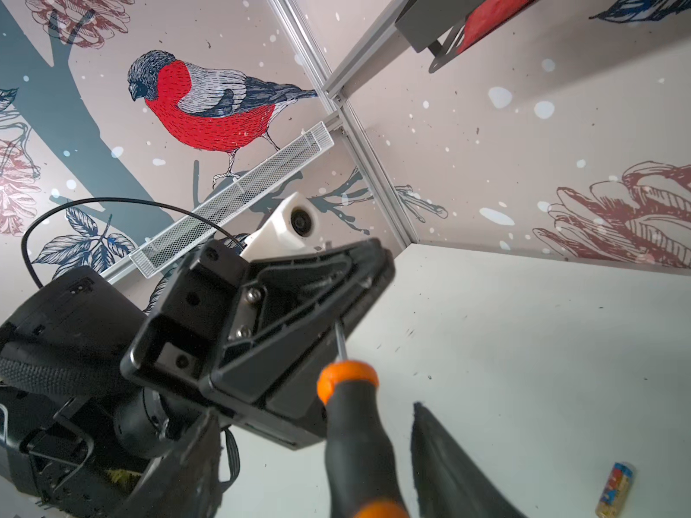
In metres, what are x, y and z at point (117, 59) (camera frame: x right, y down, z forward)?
(-0.452, -0.371, 0.527)

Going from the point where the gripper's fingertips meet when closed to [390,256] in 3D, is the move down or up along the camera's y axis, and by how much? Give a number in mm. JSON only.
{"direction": "up", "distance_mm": 50}

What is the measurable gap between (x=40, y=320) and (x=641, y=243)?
1.991ft

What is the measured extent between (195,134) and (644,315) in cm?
76.0

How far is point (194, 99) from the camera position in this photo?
59.1 cm

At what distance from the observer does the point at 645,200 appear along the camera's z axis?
385 millimetres

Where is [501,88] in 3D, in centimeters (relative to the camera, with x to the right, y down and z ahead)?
(21.8, -22.7, 43.3)

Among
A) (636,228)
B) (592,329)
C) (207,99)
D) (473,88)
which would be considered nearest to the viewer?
(592,329)

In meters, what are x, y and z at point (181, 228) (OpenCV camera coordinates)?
(-0.333, -0.058, 0.559)

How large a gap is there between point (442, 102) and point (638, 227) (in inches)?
12.45

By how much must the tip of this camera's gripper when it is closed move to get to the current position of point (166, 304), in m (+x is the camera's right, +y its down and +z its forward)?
(-0.068, -0.030, 0.027)

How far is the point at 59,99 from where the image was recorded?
49.5 cm

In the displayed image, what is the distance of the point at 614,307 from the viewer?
1.216 feet

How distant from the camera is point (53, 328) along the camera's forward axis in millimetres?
139

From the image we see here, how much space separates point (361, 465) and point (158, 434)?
0.14 m

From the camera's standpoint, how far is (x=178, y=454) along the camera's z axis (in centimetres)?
6.8

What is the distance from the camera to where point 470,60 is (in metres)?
0.44

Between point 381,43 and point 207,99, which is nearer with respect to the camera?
point 381,43

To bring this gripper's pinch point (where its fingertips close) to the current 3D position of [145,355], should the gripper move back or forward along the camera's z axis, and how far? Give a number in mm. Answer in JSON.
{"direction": "forward", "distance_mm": 18}

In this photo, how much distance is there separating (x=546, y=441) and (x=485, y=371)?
0.313ft

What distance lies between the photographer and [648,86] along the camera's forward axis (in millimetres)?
327

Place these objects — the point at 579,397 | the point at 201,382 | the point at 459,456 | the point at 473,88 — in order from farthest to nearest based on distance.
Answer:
the point at 473,88 → the point at 579,397 → the point at 201,382 → the point at 459,456

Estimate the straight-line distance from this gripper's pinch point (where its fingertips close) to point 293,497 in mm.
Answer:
383

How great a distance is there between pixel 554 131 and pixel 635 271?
191 mm

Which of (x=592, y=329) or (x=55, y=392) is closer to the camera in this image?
(x=55, y=392)

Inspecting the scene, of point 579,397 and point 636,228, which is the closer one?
point 579,397

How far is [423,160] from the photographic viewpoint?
634mm
